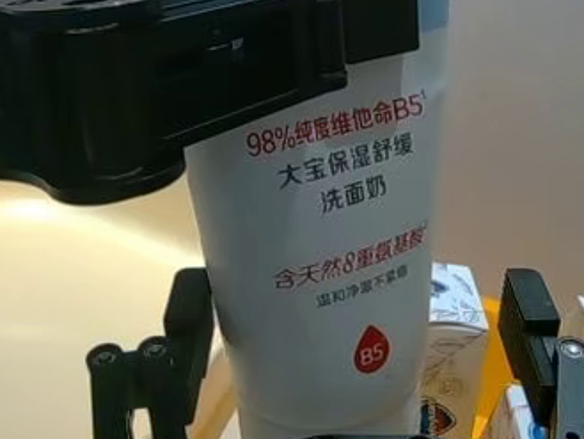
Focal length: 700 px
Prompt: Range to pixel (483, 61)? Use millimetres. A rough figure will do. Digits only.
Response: 428

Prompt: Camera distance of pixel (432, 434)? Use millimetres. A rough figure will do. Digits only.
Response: 319

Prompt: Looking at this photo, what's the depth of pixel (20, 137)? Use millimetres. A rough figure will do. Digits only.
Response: 99

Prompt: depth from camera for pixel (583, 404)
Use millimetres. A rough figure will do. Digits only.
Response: 140

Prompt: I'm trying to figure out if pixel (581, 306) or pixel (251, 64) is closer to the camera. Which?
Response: pixel (251, 64)

